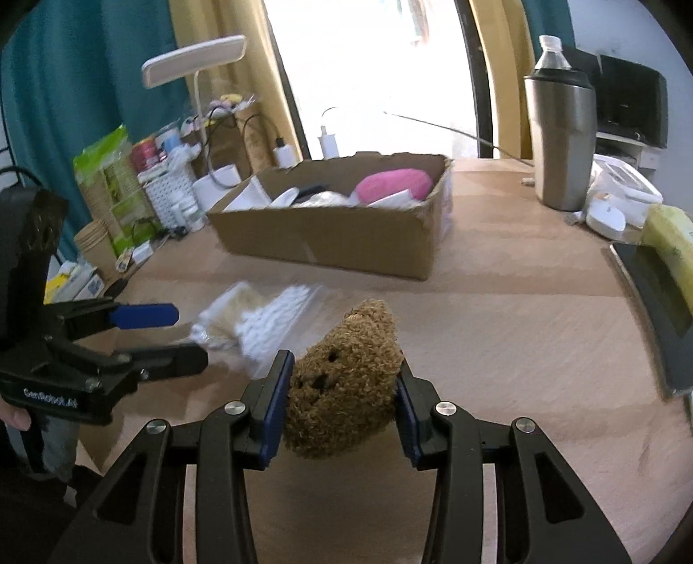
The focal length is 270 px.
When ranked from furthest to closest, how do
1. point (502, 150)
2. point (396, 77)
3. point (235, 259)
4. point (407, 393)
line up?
point (396, 77), point (502, 150), point (235, 259), point (407, 393)

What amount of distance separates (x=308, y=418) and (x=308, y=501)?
6.7cm

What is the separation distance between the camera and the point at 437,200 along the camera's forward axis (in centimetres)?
18.7

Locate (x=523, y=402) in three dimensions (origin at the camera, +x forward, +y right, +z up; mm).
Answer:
(120, 101, -67)

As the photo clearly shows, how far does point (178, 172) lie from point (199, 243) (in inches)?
6.86

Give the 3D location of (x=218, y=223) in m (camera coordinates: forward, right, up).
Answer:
(0.287, -0.147, 0.067)

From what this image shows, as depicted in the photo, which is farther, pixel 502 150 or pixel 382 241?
pixel 502 150

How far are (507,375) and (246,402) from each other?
14.2cm

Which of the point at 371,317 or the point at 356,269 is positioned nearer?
the point at 371,317

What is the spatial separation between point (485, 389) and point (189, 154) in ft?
1.894

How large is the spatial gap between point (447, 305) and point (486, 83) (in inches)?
46.21

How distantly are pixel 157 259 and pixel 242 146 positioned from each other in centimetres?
27.9

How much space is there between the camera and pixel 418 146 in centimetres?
152.6

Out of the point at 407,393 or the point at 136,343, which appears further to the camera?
the point at 136,343

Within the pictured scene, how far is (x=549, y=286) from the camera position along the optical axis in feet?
0.572

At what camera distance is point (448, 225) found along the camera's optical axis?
264mm

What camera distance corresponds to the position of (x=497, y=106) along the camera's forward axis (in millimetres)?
670

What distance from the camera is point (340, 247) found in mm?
229

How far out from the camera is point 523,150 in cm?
74.7

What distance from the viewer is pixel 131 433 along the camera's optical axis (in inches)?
5.87

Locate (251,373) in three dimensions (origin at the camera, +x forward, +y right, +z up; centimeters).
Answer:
(18.3, -6.9, -6.7)

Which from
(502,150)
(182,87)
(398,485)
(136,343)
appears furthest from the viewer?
(502,150)

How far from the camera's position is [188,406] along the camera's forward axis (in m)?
0.167
